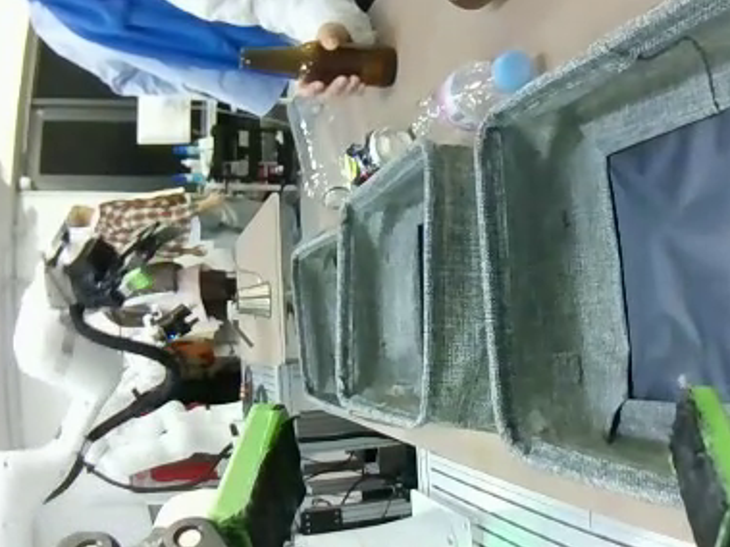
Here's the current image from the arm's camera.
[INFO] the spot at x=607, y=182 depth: 43 centimeters
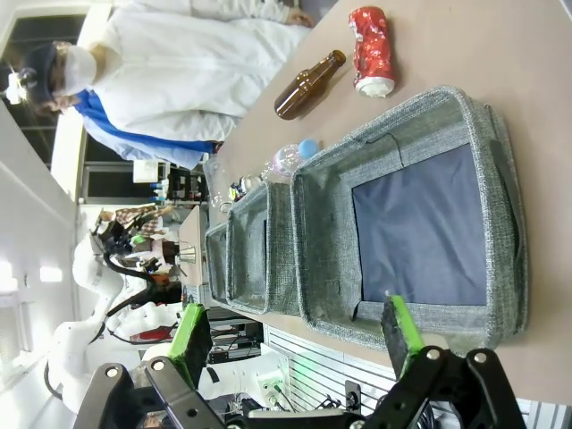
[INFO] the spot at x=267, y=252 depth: 49 centimeters
